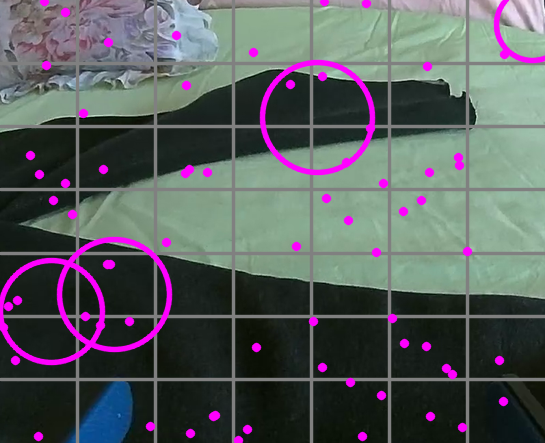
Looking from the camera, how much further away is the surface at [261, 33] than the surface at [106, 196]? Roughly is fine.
The surface at [261, 33] is 223mm farther back.

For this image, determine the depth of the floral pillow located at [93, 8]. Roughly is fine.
Estimated at 477mm.

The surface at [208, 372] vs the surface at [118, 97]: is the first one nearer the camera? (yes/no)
yes

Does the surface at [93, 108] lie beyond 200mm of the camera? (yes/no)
yes

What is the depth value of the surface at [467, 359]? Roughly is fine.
It's about 157mm away.

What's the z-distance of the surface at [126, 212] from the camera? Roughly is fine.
Looks like 289mm.

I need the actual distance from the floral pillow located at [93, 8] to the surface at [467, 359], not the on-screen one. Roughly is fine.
Around 572mm, point to point.

